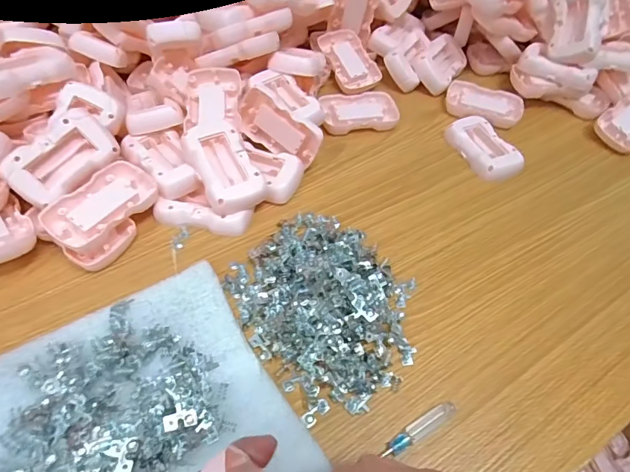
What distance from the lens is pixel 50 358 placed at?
29.6 centimetres

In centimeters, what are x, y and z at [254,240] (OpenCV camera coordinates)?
(-5.4, 0.4, 37.8)

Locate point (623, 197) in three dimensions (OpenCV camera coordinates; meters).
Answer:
(0.326, -0.040, 0.451)

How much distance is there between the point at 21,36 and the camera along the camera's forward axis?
1.352 ft

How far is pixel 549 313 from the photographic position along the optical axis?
0.36 metres

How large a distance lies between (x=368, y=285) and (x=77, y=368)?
0.712 feet

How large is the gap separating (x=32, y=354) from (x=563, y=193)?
0.50 m

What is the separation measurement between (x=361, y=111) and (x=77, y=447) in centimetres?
41.0

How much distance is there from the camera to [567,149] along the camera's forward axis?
1.597 feet

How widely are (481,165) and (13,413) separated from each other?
1.479ft

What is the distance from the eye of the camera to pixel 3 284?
1.127 feet

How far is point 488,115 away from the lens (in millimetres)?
504

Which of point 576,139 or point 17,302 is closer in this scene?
point 17,302

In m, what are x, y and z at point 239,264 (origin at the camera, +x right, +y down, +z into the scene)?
(-0.064, 0.024, 0.363)

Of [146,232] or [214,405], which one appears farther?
[146,232]

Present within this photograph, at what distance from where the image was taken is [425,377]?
31.9 cm

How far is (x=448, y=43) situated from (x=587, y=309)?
367 mm

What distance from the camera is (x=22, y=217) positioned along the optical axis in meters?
0.35

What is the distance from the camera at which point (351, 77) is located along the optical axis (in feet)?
1.73

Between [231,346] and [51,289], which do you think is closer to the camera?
[231,346]

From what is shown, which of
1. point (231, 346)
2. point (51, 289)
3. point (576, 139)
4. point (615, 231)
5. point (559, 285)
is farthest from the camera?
point (576, 139)

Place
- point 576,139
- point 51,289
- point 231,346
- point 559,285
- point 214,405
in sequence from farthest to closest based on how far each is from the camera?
point 576,139 → point 559,285 → point 51,289 → point 231,346 → point 214,405

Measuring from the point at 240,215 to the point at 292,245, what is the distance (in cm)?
5.4
